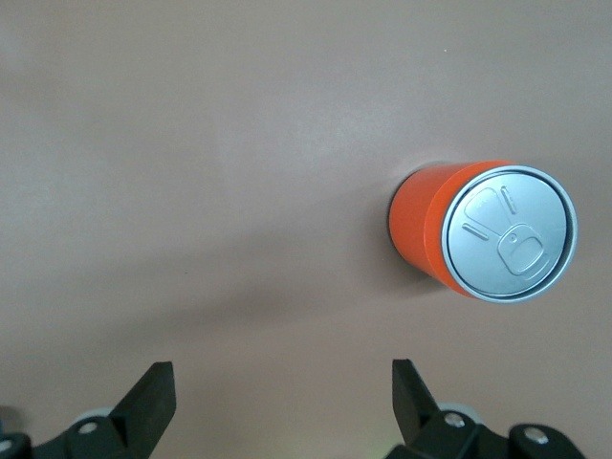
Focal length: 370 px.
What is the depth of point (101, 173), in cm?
59.6
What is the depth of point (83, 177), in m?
0.59
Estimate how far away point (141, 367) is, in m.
0.65
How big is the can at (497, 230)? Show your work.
True span ≈ 25.1 cm
Edges: (391, 204), (574, 250)
Span in the image = √((574 − 391)² + (250 − 204)²) = 189 px
